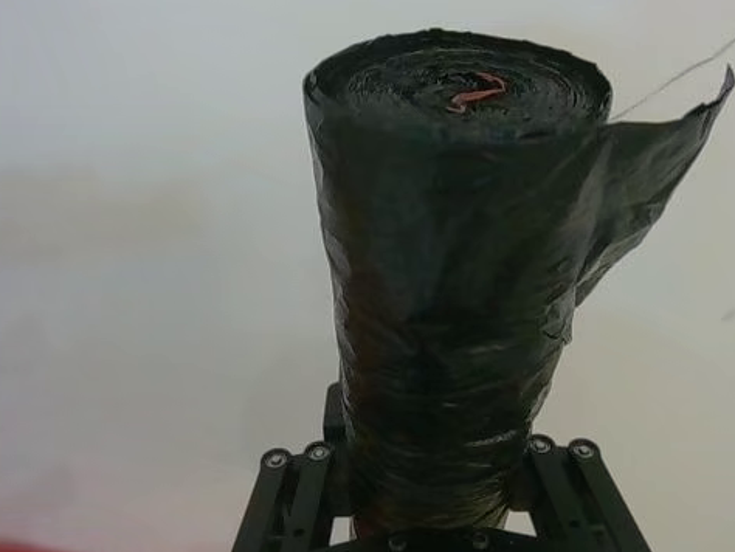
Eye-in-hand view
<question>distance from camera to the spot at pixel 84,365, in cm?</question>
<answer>30.9 cm</answer>
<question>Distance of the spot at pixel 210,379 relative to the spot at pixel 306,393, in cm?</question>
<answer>4.8 cm</answer>
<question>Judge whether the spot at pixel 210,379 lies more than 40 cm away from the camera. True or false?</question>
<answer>false</answer>
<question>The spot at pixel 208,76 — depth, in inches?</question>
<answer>9.5 in</answer>
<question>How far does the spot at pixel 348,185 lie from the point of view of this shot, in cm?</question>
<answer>8.4 cm</answer>
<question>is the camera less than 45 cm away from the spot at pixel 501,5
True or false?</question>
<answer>true</answer>
